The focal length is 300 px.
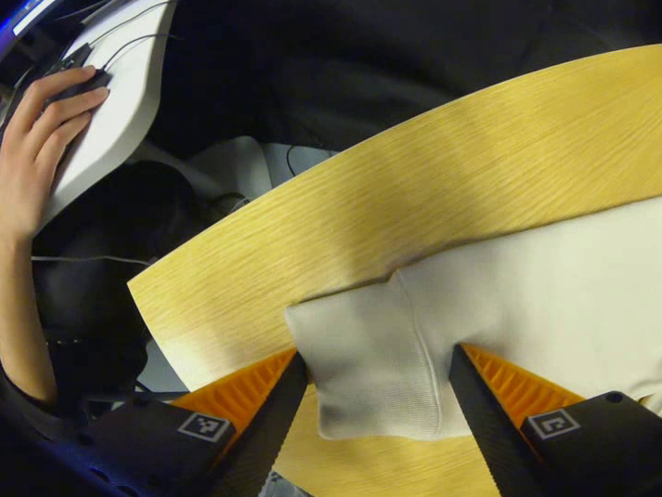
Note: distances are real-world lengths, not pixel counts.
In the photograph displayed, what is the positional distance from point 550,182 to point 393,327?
12.4 cm

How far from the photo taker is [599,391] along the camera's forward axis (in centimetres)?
10.7

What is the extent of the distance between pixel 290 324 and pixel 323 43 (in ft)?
2.40

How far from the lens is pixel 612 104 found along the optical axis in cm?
12.0

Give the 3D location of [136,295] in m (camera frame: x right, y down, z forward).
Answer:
(-0.122, 0.034, 0.154)

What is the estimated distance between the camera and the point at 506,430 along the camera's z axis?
65 millimetres

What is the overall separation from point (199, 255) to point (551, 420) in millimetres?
172

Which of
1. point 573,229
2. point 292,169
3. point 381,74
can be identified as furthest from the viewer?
point 292,169

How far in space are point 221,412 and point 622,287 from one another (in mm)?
215

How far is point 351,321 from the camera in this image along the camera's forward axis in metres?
0.14

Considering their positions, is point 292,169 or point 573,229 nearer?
point 573,229

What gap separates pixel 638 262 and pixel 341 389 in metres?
0.20

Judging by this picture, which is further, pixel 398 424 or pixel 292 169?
pixel 292 169

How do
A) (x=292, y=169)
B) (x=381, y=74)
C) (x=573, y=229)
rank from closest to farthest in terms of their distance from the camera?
(x=573, y=229) → (x=381, y=74) → (x=292, y=169)

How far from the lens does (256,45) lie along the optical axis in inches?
22.70

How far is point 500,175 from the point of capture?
132mm

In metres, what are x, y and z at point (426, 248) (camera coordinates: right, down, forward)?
(0.045, 0.000, 0.135)

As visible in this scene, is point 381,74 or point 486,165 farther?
point 381,74

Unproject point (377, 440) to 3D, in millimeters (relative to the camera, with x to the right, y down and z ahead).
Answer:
(20, 125, 135)

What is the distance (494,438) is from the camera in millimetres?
70

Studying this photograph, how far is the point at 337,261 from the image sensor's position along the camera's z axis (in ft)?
0.46

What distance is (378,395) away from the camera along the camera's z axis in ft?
0.43

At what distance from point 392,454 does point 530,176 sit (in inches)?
7.89
